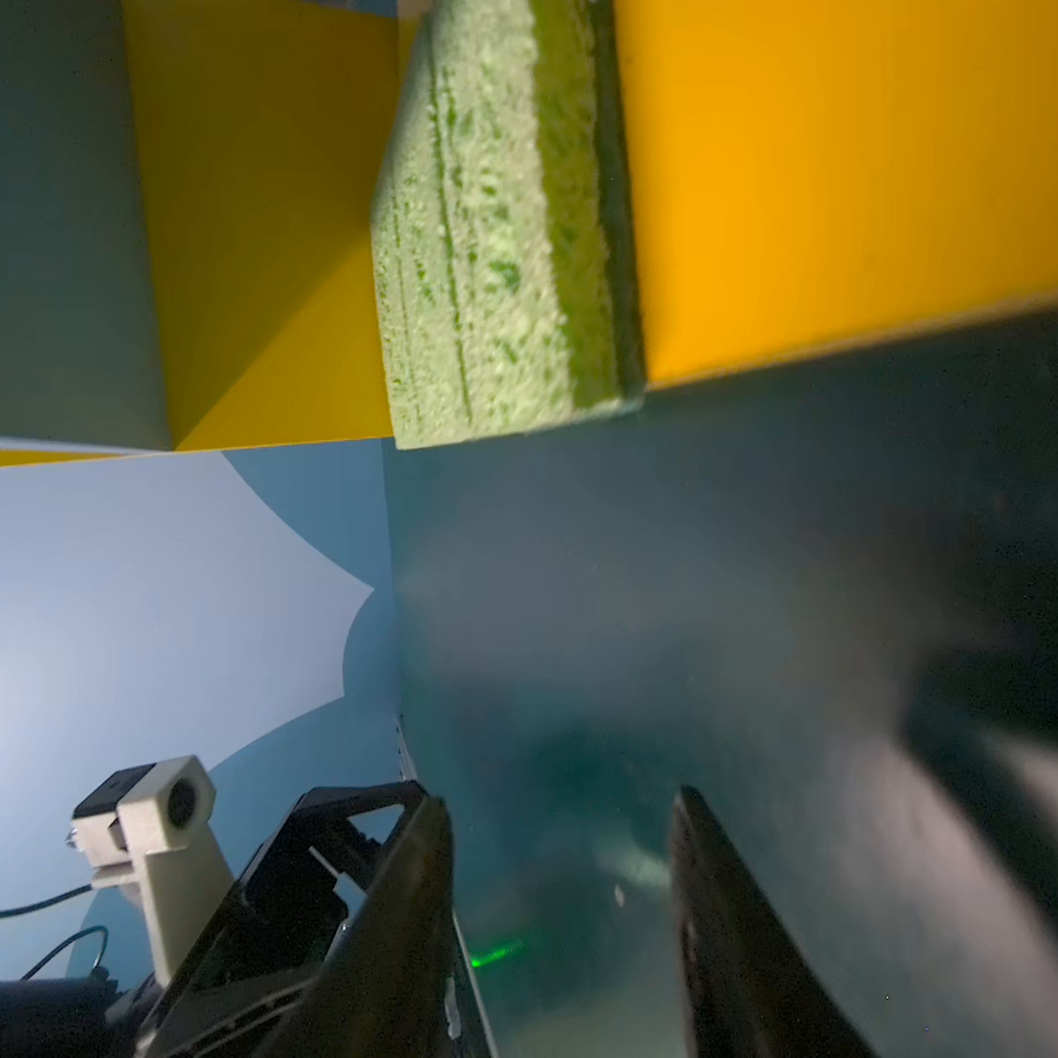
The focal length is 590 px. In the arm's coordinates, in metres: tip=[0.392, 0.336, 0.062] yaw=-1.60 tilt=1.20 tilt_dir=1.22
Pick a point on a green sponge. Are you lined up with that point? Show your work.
Green sponge: pixel (505, 277)
Where the gripper would land if it went straight down: (782, 753)
Offset right in the picture ≈ -0.050 m
Offset up in the picture ≈ 0.087 m
Picture right, in the arm's axes = (cos(yaw), sin(yaw)) = (cos(-1.60), sin(-1.60)) = (-0.029, -1.000)
Picture up, in the arm's axes = (-sin(yaw), cos(yaw)) = (1.000, -0.029)
Move = offset right × picture right + offset up × picture up = -0.050 × (-0.029, -1.000) + 0.087 × (1.000, -0.029) = (0.088, 0.047) m
Target = tip + move = (0.392, 0.336) + (0.088, 0.047) = (0.480, 0.383) m
Length of the move = √(0.088² + 0.047²) = 0.100 m
Lined up (within 0.02 m)? 0.100 ≥ 0.02, so no
